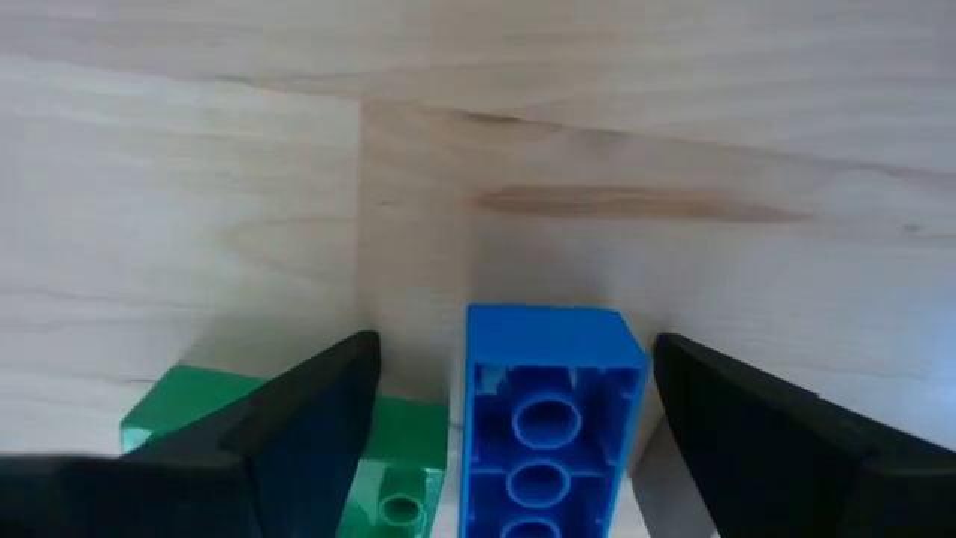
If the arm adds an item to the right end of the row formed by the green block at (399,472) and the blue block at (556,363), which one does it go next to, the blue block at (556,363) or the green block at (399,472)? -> the blue block
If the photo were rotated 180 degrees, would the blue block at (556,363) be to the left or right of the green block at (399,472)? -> left
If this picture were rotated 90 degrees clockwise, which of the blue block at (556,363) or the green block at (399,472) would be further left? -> the green block
